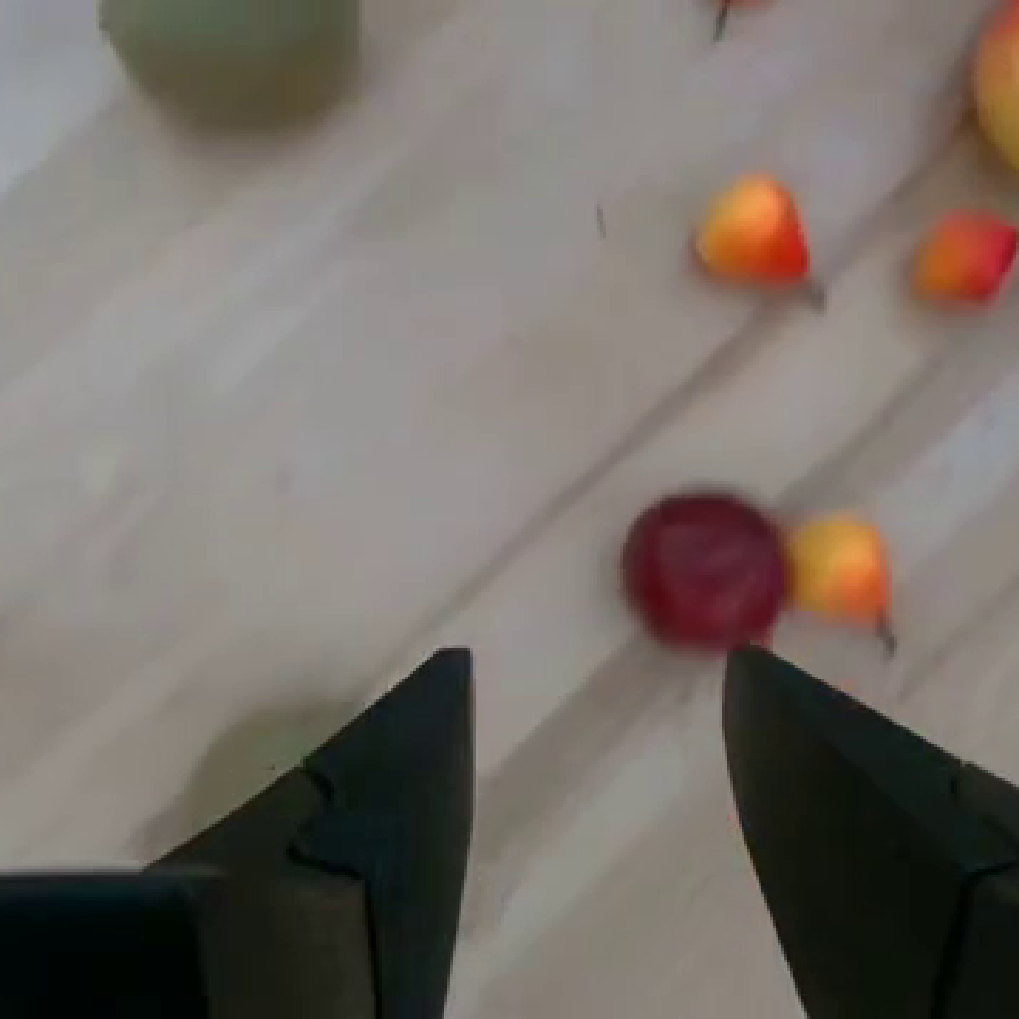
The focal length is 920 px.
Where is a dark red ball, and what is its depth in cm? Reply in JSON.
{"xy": [706, 570], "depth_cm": 24.9}
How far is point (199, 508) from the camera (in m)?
0.288
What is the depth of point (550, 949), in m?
0.281
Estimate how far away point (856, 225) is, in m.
0.299
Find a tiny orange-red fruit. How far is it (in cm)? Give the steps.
Pixel: (842, 570)
Opposite edges: (837, 513), (841, 623)
Span in the image = √((841 − 837)² + (623 − 513)²) = 110 px
Actual span ≈ 3.3 cm
Distance from the camera = focal length × actual span ÷ span in the image = 920 × 3.3 ÷ 110 = 27.6 cm
